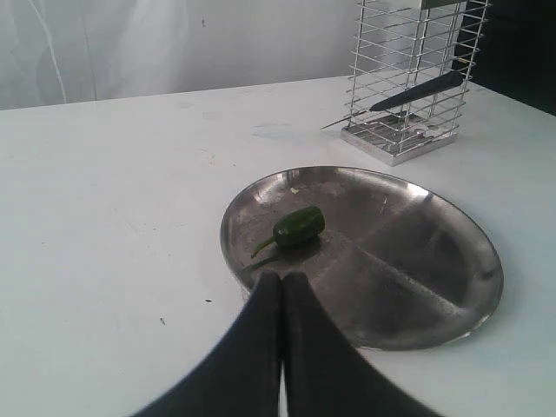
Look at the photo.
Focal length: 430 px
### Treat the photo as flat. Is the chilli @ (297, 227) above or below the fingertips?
Above

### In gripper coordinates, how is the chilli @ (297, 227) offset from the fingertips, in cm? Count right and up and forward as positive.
[+1.7, -9.8, +25.4]

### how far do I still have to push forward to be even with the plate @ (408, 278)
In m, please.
0.220

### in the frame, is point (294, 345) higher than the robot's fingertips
Nope

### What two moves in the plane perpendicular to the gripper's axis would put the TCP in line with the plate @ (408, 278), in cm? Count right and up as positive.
[+11.2, -13.0]

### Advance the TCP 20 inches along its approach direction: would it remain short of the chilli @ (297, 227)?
Nope

